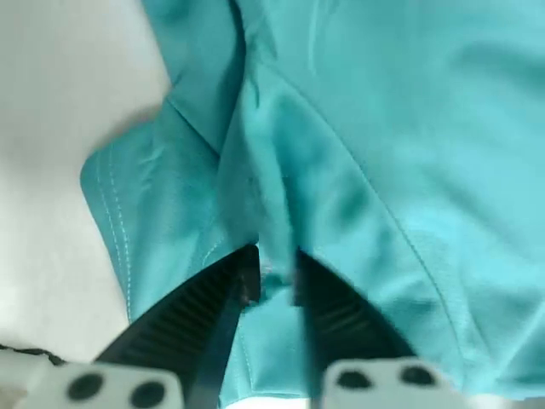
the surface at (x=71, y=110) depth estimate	0.12 m
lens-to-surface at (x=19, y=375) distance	0.16 m
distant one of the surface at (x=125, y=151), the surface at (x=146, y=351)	The surface at (x=125, y=151)
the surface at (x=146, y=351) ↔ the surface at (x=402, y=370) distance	0.05 m
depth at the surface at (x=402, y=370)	0.08 m
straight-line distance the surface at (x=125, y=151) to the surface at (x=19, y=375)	0.11 m
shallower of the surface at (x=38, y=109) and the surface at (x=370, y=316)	The surface at (x=370, y=316)
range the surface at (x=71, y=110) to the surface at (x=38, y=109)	0.01 m
